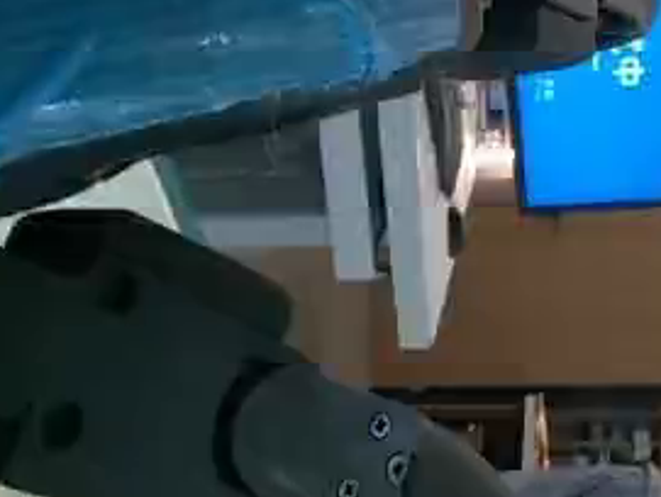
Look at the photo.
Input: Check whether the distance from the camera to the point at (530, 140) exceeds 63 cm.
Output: Yes.
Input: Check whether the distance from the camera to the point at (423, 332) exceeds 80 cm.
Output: Yes.
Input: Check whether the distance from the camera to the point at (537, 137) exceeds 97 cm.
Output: Yes.
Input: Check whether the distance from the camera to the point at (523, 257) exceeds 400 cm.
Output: No.
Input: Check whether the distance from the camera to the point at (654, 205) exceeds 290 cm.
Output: No.
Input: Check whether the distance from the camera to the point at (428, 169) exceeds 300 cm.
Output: No.
